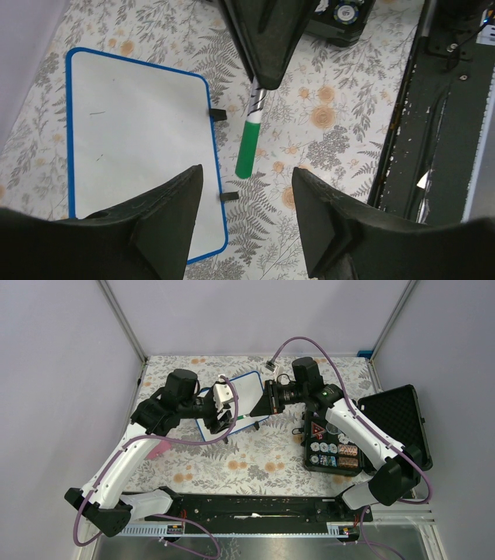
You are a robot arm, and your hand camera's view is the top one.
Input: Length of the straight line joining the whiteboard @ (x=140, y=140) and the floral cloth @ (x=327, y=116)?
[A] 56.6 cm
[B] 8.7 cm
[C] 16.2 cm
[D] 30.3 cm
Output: [D]
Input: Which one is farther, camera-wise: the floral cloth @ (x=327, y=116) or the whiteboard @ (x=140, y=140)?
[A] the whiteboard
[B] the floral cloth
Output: [B]
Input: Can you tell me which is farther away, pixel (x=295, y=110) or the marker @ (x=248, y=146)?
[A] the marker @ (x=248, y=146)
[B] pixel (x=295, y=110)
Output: [B]
